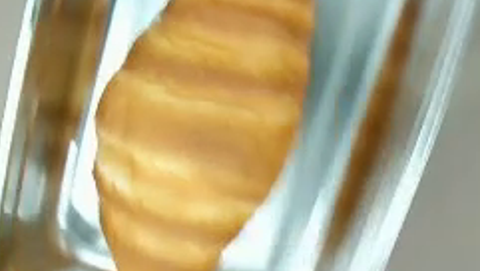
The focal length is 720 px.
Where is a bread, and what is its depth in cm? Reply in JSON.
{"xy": [202, 108], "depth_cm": 23.0}
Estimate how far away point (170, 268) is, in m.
0.252
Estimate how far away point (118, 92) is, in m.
0.238
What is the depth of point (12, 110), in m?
0.219
